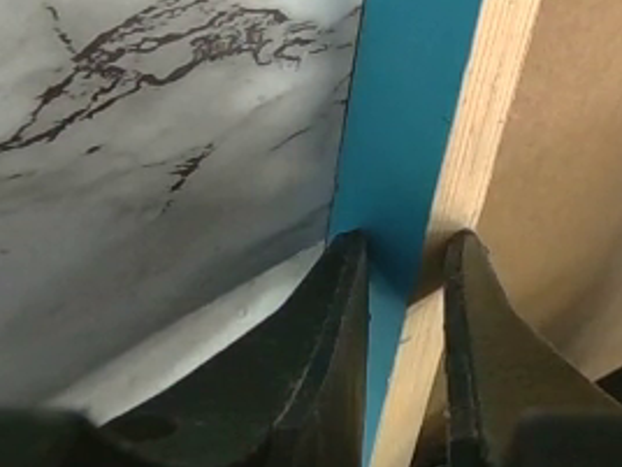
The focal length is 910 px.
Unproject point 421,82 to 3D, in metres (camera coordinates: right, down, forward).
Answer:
(0.015, -0.021, 0.125)

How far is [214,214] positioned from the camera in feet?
0.441

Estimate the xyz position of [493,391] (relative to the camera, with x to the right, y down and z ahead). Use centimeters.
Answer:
(1.7, 1.4, 8.3)

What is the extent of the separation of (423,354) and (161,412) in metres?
0.088

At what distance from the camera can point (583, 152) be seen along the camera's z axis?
190 millimetres

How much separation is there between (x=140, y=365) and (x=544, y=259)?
0.105m

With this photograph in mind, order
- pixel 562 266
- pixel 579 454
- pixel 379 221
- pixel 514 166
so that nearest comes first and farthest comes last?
pixel 579 454, pixel 379 221, pixel 514 166, pixel 562 266

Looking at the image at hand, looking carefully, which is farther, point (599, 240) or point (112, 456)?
point (599, 240)

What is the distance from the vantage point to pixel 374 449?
174mm

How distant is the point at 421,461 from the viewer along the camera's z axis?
21.2 centimetres

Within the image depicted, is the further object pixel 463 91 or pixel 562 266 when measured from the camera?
pixel 562 266

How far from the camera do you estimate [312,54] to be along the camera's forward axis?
0.127m

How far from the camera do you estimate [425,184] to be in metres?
0.134

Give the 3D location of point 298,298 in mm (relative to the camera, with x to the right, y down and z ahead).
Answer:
(-1, 8, 116)

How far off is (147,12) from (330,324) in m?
0.041

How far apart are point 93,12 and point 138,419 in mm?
44

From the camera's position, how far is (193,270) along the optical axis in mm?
139

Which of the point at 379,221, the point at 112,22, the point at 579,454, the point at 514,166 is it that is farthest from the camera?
the point at 514,166

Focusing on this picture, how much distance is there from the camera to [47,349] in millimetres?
128

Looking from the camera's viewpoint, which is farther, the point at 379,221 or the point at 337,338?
the point at 379,221

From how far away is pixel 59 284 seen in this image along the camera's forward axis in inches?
4.79

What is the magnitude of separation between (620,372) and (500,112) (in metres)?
0.126

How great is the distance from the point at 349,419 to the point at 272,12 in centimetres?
5.2
